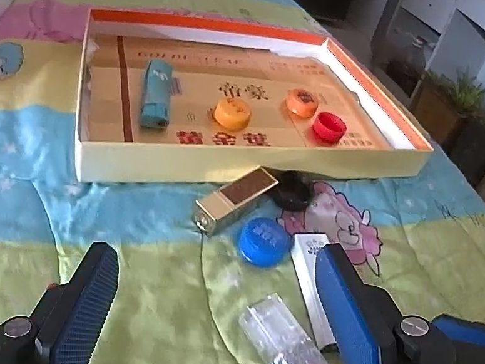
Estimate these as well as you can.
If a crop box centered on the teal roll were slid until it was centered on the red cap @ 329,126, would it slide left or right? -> Right.
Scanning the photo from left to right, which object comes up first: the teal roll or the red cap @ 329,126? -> The teal roll.
